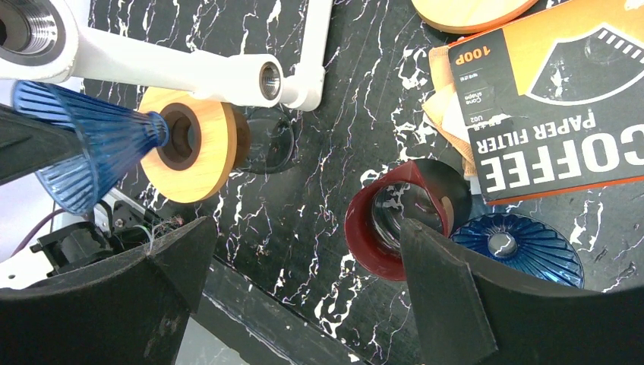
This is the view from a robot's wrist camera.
1. Quick one: fingertip distance to the blue ribbed dripper seen at (119, 133)?
a: 0.083 m b: 0.157 m c: 0.023 m d: 0.044 m
b
2. The filter seen at (515, 239), relative to the gripper: left side or right side?
a: left b: right
b
3. Give the along-axis distance from the fingertip plane to the filter seen at (515, 239).
a: 0.074 m b: 0.136 m
a
